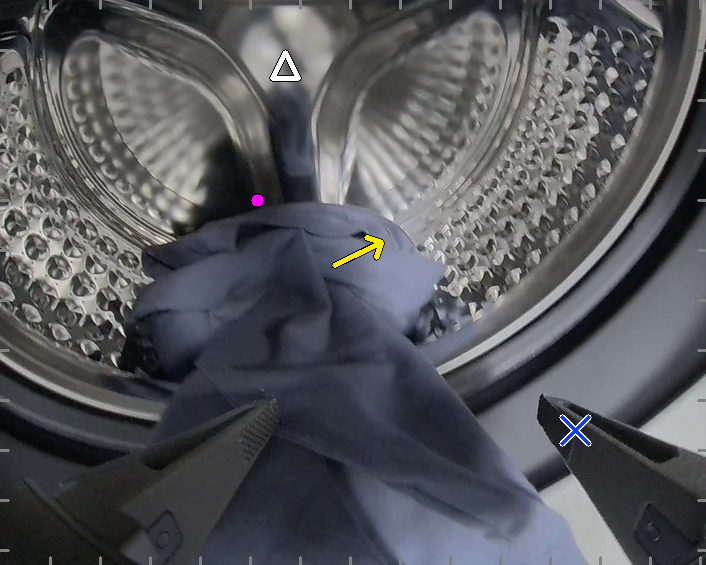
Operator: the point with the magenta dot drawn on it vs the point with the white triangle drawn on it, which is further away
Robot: the point with the magenta dot drawn on it
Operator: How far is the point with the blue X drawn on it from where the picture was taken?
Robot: 6.5 cm
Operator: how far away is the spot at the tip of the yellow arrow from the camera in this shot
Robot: 22.5 cm
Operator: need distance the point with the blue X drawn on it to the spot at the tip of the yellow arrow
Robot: 18.5 cm
